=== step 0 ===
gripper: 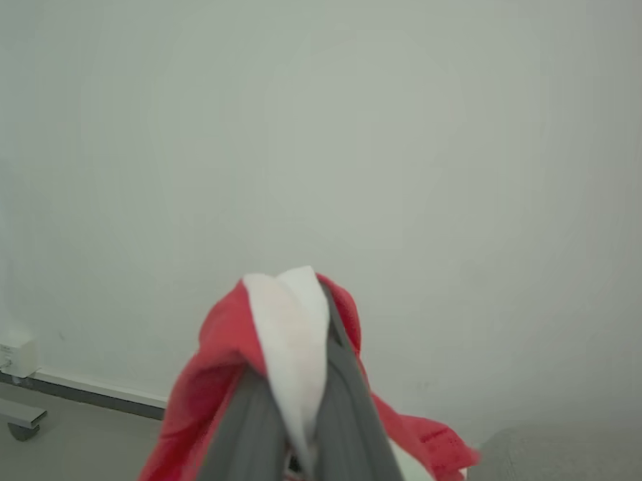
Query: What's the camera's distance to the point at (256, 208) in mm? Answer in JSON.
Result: {"estimate_mm": 629}
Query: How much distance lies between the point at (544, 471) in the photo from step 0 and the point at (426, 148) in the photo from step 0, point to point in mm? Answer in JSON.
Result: {"estimate_mm": 436}
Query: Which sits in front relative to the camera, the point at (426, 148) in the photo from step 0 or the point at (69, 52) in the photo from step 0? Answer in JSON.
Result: {"estimate": "point at (426, 148) in the photo from step 0"}
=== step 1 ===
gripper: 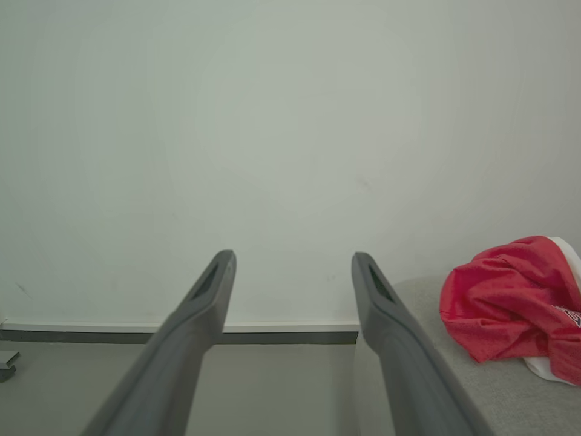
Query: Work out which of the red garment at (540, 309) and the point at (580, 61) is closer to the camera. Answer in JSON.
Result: {"estimate": "red garment at (540, 309)"}
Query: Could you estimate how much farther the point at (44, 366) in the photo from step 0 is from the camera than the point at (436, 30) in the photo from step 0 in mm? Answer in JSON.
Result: {"estimate_mm": 316}
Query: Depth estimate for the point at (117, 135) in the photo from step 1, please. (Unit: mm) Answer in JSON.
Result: {"estimate_mm": 631}
